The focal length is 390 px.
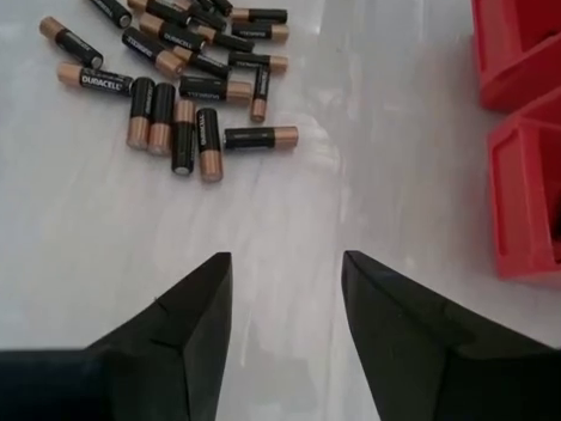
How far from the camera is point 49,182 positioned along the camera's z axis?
0.227m

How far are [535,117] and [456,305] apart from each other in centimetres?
21.0

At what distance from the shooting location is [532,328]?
25.0 cm

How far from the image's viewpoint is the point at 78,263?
0.213 meters

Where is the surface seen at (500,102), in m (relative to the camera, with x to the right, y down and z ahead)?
(0.157, -0.078, 0.290)

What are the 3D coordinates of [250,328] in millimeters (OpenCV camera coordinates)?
(-17, 66, 219)

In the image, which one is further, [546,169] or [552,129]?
[546,169]

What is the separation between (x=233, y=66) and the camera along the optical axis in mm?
279

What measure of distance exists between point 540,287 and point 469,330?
0.238 meters

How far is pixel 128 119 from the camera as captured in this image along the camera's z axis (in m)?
0.251

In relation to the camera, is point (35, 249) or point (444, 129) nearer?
point (35, 249)

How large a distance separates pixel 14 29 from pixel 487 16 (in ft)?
1.112

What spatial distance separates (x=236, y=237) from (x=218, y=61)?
5.26 inches

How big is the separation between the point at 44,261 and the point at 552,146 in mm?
315

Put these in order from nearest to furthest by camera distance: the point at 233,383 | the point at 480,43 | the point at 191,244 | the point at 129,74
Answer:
the point at 233,383
the point at 191,244
the point at 129,74
the point at 480,43

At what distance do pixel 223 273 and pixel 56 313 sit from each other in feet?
0.535

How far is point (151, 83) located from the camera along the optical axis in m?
0.250

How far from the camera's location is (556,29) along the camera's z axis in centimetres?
32.6

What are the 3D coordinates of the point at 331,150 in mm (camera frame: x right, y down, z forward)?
(35, -41, 269)

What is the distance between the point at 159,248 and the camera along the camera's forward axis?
8.86 inches

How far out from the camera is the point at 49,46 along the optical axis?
26.0 centimetres

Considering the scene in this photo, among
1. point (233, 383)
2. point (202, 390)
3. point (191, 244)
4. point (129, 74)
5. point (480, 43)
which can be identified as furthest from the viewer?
point (480, 43)

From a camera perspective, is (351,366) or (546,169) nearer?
(351,366)
